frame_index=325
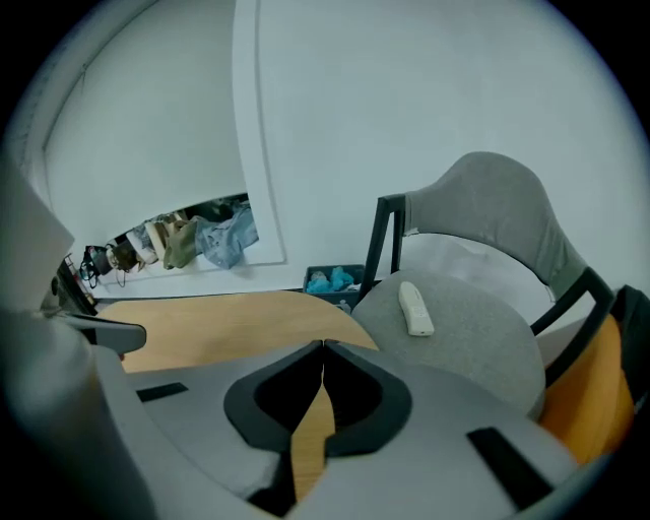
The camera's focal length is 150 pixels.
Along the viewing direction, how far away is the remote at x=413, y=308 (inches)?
9.7
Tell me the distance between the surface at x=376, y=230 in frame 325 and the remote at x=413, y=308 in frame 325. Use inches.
6.5
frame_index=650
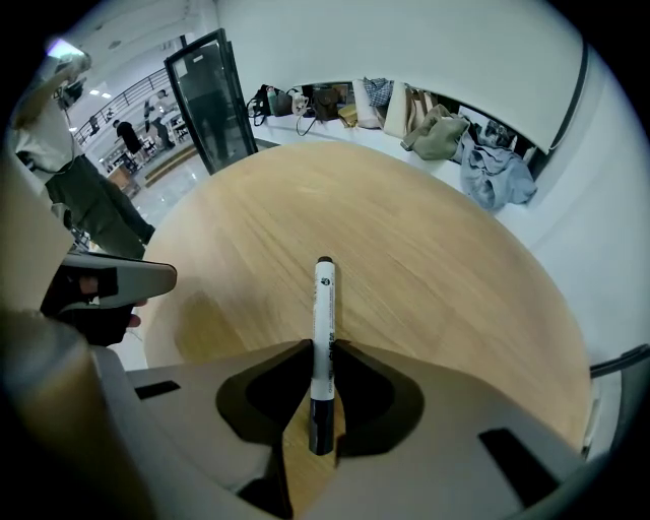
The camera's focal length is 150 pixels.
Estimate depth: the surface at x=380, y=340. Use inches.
4.2
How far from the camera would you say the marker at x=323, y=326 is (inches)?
4.5
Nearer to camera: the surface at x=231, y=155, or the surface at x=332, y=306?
surface at x=332, y=306
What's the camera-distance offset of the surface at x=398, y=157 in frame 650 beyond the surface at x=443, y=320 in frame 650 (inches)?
18.8
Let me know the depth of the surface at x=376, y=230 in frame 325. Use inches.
11.9
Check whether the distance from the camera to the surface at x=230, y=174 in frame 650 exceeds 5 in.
yes
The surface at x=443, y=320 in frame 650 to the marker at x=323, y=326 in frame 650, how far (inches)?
4.1
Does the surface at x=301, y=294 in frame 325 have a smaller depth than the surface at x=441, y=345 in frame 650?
no
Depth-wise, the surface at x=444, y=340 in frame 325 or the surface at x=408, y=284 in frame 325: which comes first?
surface at x=444, y=340 in frame 325
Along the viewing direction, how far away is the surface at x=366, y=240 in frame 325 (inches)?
29.1
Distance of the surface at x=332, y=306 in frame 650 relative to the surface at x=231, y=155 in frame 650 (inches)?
47.1
